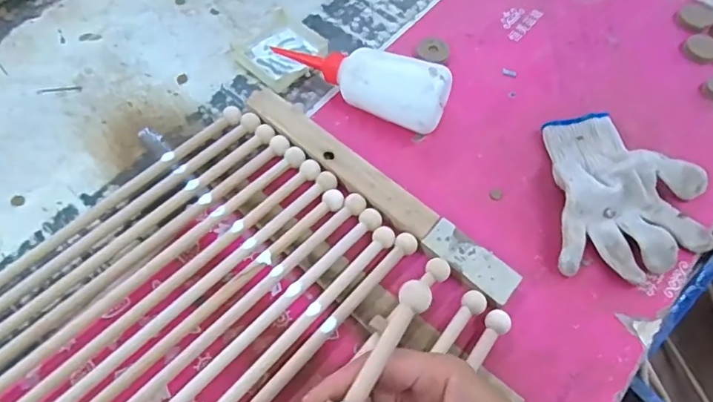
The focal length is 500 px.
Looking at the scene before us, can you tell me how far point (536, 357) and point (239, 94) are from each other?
35.9 centimetres

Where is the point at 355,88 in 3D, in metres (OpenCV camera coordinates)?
(-0.001, -0.103, 0.462)

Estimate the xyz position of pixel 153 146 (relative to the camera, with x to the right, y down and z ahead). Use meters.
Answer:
(-0.189, -0.051, 0.470)

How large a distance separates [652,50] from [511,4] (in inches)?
6.27

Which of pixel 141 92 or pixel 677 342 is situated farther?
pixel 677 342

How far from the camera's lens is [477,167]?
470mm

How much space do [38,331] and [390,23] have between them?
1.449 feet

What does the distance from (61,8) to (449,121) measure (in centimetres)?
43.8

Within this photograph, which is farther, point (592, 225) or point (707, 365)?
point (707, 365)

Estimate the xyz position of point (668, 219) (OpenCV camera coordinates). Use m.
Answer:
(0.273, 0.016, 0.439)

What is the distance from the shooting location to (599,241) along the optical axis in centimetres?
42.5

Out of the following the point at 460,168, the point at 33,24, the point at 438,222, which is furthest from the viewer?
the point at 33,24

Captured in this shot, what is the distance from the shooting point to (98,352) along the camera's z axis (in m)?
0.38

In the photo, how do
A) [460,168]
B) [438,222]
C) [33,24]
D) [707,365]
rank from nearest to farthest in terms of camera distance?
[438,222] < [460,168] < [33,24] < [707,365]

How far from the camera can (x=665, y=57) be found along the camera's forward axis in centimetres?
53.9

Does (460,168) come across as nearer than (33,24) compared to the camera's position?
Yes

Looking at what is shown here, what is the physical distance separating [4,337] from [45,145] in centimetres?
17.8

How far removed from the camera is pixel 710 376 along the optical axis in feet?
3.21

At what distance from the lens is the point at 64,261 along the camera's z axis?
1.351ft

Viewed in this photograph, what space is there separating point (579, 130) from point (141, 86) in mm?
429

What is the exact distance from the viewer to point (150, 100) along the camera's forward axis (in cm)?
49.5

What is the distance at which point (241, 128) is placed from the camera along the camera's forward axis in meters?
0.47

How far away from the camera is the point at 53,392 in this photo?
364 millimetres
